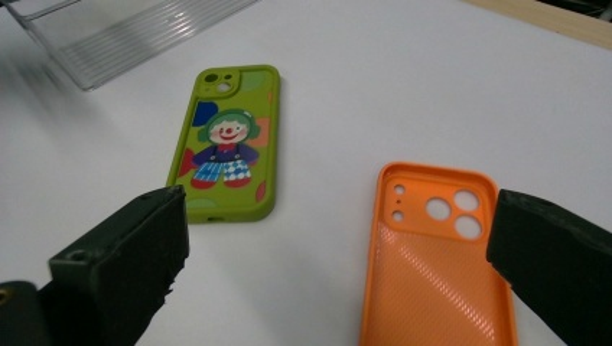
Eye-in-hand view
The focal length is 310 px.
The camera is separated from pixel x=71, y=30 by 0.36 metres.
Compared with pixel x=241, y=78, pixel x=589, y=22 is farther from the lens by 0.07 metres.
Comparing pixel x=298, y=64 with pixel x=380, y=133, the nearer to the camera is pixel x=380, y=133.
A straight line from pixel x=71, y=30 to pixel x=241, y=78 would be 0.24 metres long.
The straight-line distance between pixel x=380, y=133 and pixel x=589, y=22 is 0.31 metres.
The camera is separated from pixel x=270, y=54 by 0.32 metres.
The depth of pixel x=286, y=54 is 0.31 metres.
